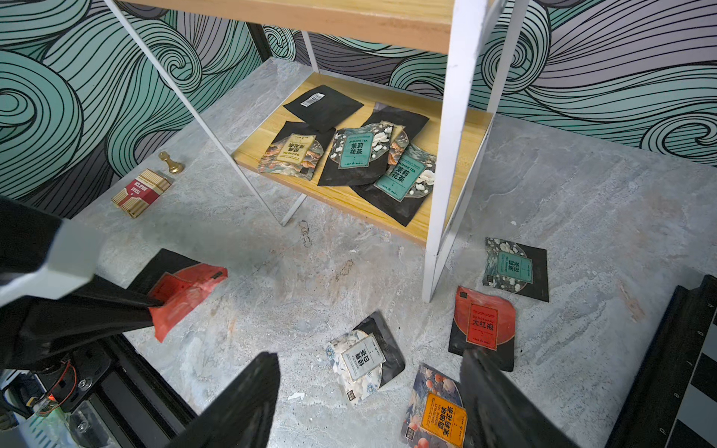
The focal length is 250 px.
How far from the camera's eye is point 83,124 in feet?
1.775

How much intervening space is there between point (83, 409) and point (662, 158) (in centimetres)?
97.8

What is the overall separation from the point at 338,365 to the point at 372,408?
2.50 inches

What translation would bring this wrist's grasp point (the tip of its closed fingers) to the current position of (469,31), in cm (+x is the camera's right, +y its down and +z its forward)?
(3.9, -11.8, 0.0)

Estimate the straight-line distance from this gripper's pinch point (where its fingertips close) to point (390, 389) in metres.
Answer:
0.278

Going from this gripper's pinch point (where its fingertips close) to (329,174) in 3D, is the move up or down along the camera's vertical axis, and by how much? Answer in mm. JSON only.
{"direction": "up", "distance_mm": 101}

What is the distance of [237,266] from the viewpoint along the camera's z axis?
43.4cm

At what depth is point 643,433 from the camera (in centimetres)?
25.5

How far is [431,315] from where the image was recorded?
0.361 meters

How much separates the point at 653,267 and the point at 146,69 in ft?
3.407

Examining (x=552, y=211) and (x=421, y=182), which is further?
(x=552, y=211)

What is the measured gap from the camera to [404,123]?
0.982 ft

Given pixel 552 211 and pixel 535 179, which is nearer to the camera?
pixel 552 211

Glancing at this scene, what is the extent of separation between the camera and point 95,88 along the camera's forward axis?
1.765ft

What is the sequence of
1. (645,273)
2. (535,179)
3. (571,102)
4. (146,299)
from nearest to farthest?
1. (146,299)
2. (645,273)
3. (535,179)
4. (571,102)

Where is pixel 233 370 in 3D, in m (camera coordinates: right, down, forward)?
(-0.186, 0.198, 0.355)

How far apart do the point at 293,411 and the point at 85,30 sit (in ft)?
2.509

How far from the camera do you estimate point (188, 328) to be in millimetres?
392

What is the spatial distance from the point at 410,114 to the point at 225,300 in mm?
384

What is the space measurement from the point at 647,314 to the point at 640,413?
0.407 feet

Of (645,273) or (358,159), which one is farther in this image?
(645,273)

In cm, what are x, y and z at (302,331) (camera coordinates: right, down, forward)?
(-9.2, 15.2, 37.0)

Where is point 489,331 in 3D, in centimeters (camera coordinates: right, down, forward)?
(16.5, 13.8, 33.5)

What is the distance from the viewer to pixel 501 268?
1.234ft

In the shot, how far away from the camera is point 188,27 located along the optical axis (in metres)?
0.643

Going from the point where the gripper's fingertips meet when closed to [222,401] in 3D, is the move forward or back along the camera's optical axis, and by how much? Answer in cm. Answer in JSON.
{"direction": "back", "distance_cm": 2.4}

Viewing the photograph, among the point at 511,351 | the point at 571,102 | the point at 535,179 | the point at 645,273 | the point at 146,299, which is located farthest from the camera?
the point at 571,102
